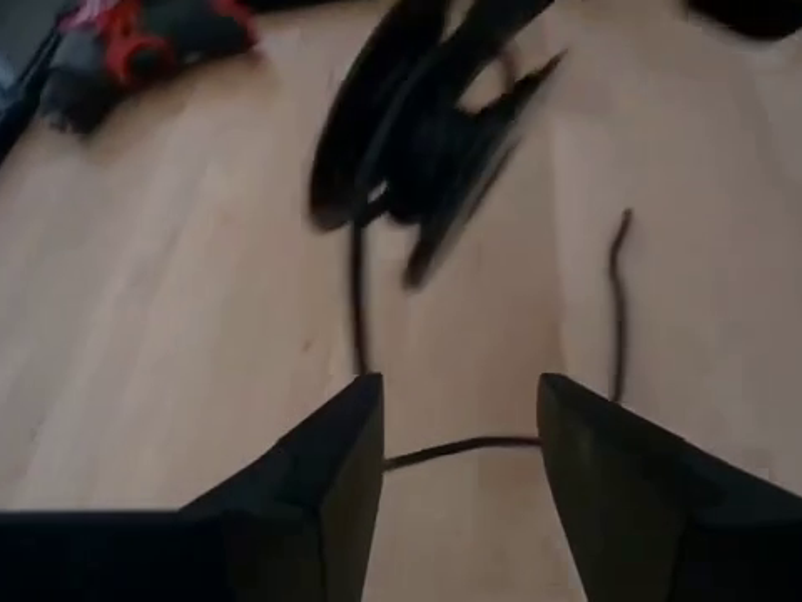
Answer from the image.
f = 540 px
In 3D, how far are the fingertips from the black reel at 413,153, in cm?
5.9 centimetres

